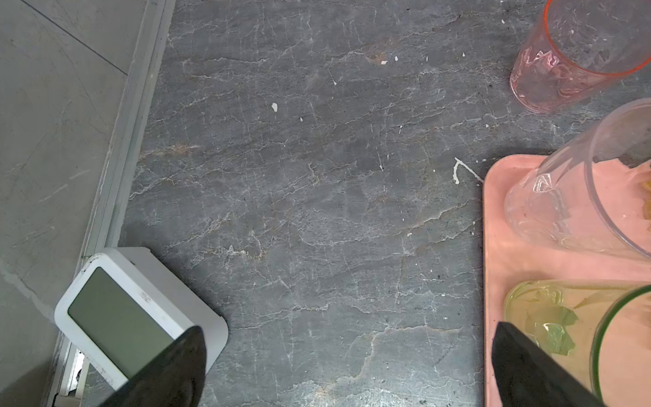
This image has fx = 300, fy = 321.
camera-nearest of pixel (x=337, y=138) and pixel (x=508, y=243) - Pixel (x=508, y=243).
camera-nearest of pixel (x=14, y=147) and pixel (x=554, y=168) - Pixel (x=554, y=168).
3D dist pixel (x=513, y=112) to pixel (x=554, y=168) - 14.0 cm.
pixel (x=278, y=308) distance to camera - 30.8 cm.
Euclidean distance pixel (x=278, y=308) to pixel (x=126, y=362) - 12.5 cm.
camera depth of pixel (x=513, y=112) - 29.1 cm.
